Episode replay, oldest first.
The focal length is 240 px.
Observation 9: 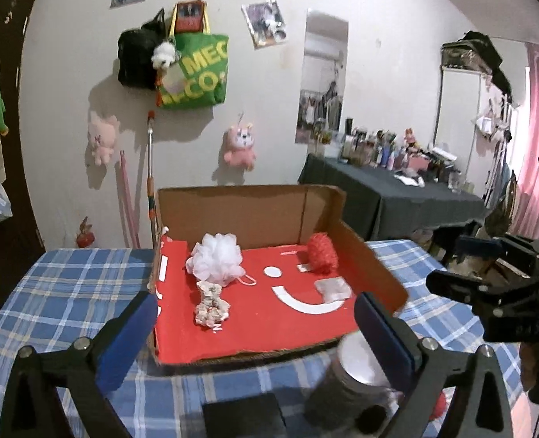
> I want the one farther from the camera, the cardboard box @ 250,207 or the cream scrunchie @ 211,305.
Probably the cardboard box.
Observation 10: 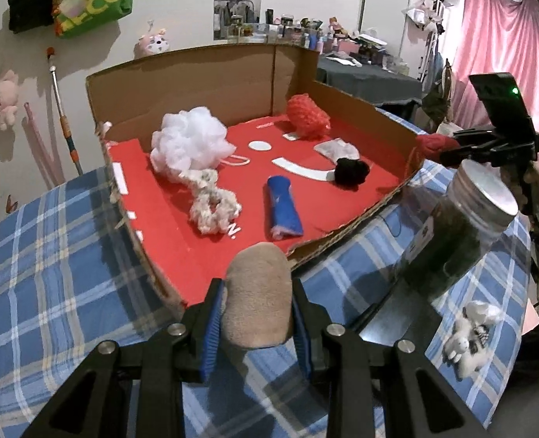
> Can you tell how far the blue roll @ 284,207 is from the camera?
22.1 cm from the camera.
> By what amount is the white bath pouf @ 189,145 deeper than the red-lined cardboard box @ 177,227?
The gap is 3.5 cm.
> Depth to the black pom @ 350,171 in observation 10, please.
Estimated at 26.9 cm.
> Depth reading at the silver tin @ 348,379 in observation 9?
14.4 cm or so.
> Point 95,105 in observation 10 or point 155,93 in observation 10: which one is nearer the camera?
I'd say point 95,105 in observation 10.
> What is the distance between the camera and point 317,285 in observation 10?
I'd say 18.4 cm.
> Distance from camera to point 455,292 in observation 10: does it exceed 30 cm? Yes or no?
no
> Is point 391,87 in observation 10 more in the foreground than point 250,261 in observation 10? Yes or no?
no
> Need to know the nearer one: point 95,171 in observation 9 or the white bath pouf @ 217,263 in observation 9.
It looks like the white bath pouf @ 217,263 in observation 9 is nearer.
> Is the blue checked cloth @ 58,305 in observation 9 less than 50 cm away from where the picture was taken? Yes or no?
yes
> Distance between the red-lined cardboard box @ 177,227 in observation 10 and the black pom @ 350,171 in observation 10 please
The distance is about 20.1 cm.
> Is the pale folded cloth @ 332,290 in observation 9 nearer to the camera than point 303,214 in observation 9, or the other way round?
The pale folded cloth @ 332,290 in observation 9 sits closer.
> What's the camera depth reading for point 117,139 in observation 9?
It's roughly 105.8 cm from the lens.
